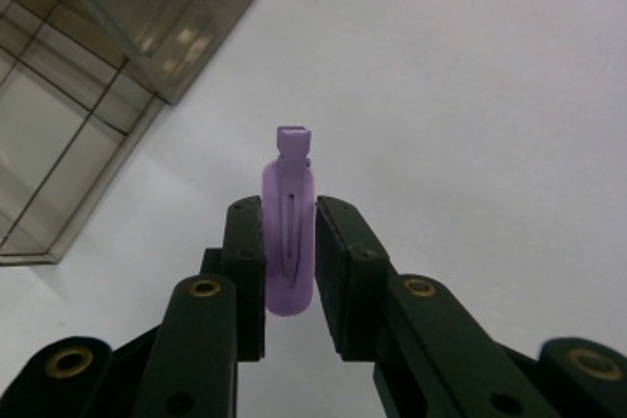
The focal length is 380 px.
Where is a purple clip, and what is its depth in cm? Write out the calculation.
Pixel: (289, 229)
Endpoints: (288, 126), (288, 316)
Span in the image = 316 - 126 = 190 px
Real span ≈ 4.4 cm
Distance from the camera = focal length · real span / span in the image = 380 · 4.4 / 190 = 8.8 cm
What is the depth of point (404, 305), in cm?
6.6
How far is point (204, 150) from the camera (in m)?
0.162
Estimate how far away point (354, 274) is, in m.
0.072
